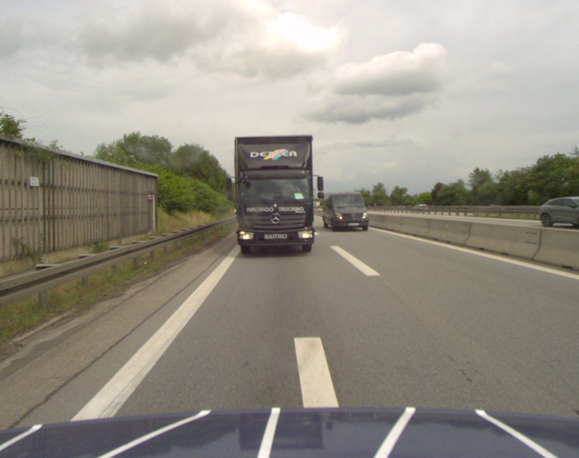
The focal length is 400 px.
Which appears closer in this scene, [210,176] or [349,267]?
[349,267]

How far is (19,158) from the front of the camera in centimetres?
815

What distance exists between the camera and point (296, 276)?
30.4 feet

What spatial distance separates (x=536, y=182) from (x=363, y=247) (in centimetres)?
7042

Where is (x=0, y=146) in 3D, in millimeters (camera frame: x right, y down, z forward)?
(-5668, -1610, 7506)

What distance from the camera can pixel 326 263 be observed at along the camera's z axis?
11.1 m

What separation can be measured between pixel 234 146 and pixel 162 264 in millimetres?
4532

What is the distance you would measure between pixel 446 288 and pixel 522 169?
80.0m

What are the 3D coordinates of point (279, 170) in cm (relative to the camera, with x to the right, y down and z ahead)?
(-36, -178, 1198)

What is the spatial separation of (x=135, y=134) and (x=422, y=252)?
34795 mm

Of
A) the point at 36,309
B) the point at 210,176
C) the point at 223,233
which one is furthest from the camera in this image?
the point at 210,176

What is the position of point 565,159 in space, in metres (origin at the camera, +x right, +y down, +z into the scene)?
(47.11, -11.96, 69.51)

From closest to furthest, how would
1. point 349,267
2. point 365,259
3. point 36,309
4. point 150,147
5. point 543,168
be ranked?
point 36,309, point 349,267, point 365,259, point 150,147, point 543,168

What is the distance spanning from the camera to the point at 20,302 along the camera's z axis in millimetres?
4811

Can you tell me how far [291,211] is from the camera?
456 inches

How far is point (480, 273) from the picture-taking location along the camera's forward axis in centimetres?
917

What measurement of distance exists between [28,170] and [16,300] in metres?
5.00

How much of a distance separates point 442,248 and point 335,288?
7.46 metres

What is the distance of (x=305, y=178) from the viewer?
38.6ft

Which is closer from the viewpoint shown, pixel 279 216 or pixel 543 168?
pixel 279 216

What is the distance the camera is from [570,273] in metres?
8.71

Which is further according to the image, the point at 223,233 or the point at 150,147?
the point at 150,147

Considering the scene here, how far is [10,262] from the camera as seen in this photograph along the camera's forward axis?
805 cm
